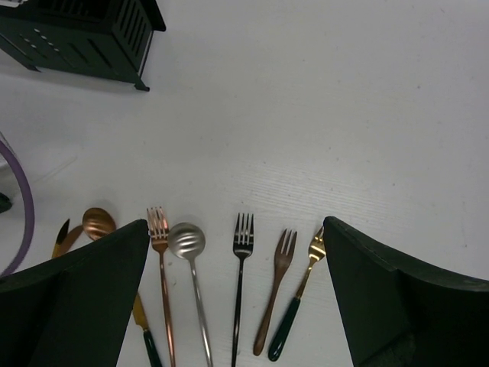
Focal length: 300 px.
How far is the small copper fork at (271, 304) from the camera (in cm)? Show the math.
Real size ≈ 15.4 cm
Edges: (261, 351), (289, 232)
Size in pixels = √((289 − 261)² + (351 − 232)²) = 122 px
Distance from the camera = focal length × real size / size in pixels = 300 × 15.4 / 122 = 37.9 cm
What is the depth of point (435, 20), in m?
0.46
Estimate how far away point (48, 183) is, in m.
0.42
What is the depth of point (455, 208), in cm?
41.2
